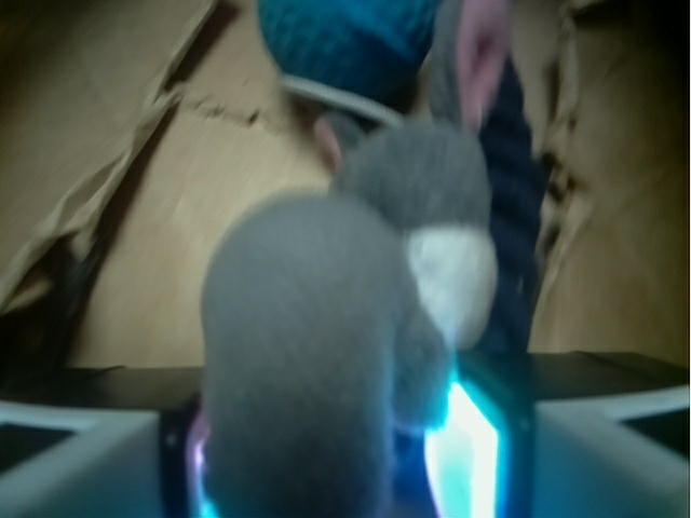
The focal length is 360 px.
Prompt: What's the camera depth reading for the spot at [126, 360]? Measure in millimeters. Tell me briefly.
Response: Roughly 81 mm from the viewpoint.

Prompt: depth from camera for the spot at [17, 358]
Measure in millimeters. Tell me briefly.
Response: Somewhere near 76 mm.

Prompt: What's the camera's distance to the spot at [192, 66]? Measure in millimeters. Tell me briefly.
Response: Depth: 101 mm.

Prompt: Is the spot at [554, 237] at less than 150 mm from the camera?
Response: yes

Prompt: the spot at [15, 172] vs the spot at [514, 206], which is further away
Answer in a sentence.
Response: I'd go with the spot at [15, 172].

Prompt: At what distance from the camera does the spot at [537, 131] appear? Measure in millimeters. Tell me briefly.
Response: 82 mm from the camera.

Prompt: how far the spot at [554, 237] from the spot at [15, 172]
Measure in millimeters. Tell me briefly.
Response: About 146 mm apart.

